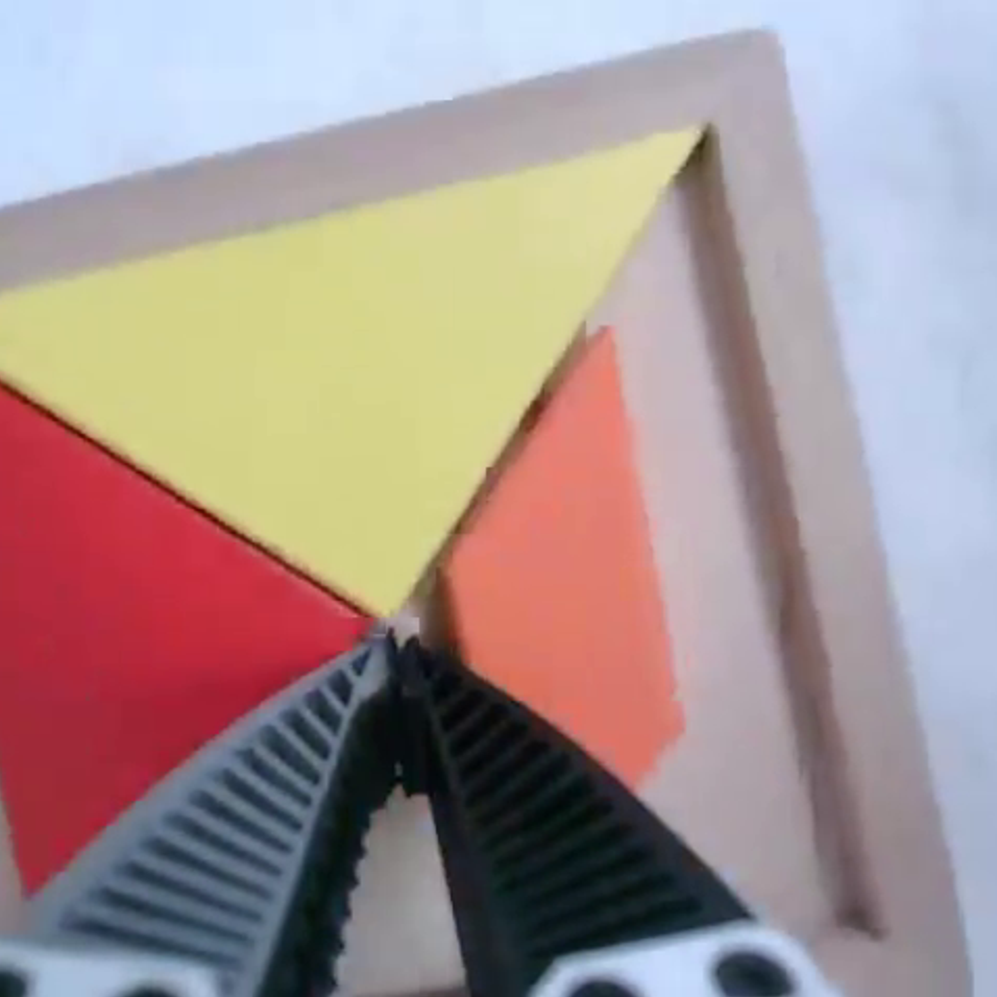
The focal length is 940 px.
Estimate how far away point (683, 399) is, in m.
0.12
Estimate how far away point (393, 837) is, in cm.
12.2
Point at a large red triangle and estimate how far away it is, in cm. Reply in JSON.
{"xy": [78, 562], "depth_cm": 11.8}
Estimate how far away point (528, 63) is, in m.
0.12
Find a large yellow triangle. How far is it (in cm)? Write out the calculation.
Position in the image: (326, 357)
Endpoints: (304, 221), (397, 608)
Span in the image = √((397 − 304)² + (608 − 221)²) = 398 px
True span ≈ 4.9 cm
Depth = focal length × true span ÷ span in the image = 940 × 4.9 ÷ 398 = 11.6 cm
